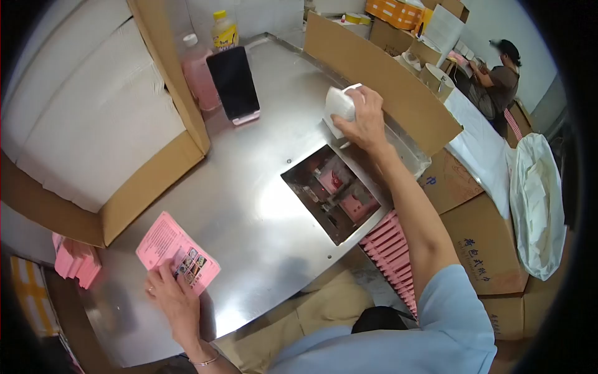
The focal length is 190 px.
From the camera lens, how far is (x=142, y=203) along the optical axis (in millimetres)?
341

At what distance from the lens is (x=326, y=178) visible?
53.8 cm

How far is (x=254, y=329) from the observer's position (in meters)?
0.386

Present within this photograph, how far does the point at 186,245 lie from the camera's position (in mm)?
311

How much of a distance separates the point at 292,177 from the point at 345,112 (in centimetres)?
19.2

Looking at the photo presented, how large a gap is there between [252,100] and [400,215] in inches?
15.54

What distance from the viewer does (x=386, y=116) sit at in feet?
1.357

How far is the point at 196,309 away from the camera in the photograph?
0.232 meters

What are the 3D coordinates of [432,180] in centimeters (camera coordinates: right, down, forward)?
(45.8, -0.3, 46.7)

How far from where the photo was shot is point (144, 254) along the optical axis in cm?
29.2

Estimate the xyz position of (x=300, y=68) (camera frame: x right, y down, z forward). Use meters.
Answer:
(0.041, -0.328, 0.483)

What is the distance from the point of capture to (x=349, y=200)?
1.644 feet

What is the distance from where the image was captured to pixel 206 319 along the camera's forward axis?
26.9 cm

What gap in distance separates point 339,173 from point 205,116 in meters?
0.376

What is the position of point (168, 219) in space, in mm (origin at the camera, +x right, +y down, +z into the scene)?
(-235, 75, 327)
